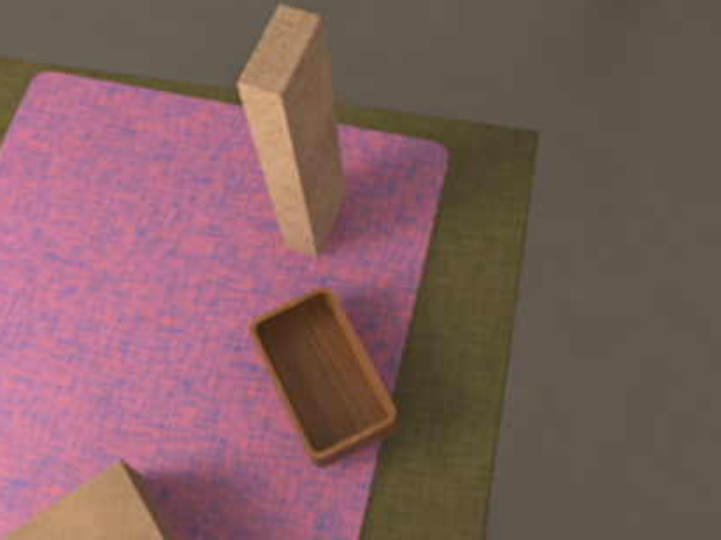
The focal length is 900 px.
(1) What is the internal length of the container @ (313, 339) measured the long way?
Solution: 106 millimeters
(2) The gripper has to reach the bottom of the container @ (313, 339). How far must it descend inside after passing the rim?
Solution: 28 millimeters
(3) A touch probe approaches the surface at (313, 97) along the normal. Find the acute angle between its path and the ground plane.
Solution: 0 degrees
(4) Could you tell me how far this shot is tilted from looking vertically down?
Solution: 23 degrees
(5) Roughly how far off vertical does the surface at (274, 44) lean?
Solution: 90 degrees
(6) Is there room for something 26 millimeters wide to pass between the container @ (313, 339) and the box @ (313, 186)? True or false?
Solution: true
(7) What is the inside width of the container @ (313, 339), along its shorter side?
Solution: 60 millimeters
